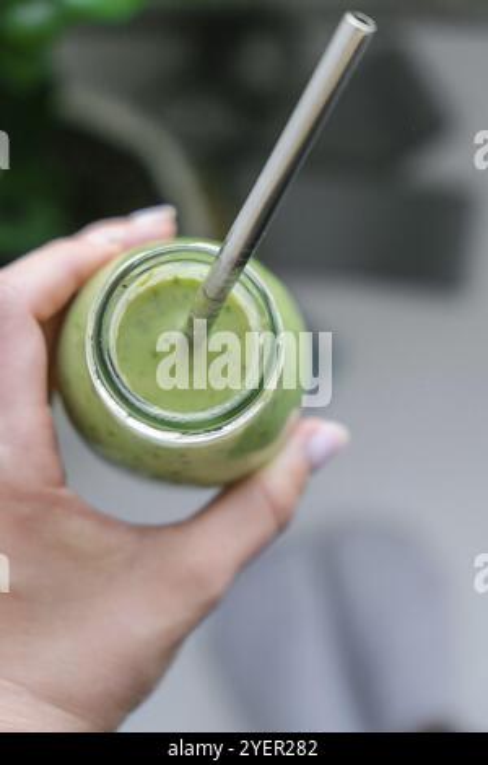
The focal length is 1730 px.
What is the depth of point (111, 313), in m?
0.504
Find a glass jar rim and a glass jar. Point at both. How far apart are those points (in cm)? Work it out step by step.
Glass jar rim: at (139, 406), depth ≈ 49.6 cm
Glass jar: at (169, 428), depth ≈ 49.8 cm
Offset across the image ≈ 1.1 cm
Depth offset = 49.8 - 49.6 = 0.2 cm
Distance = sqrt(offset across the image^2 + depth offset^2) = sqrt(1.1^2 + 0.2^2) = 1.1 cm
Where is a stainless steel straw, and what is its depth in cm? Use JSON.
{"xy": [282, 161], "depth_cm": 46.9}
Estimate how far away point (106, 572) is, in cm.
54.8
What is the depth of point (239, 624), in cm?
71.5
